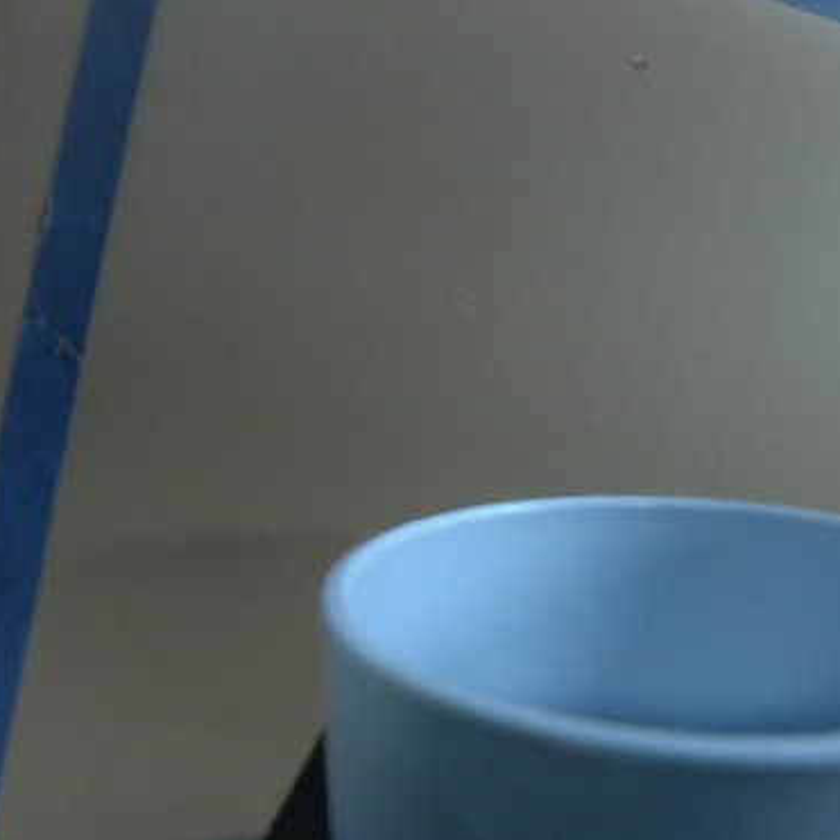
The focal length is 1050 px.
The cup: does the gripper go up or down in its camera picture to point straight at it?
up

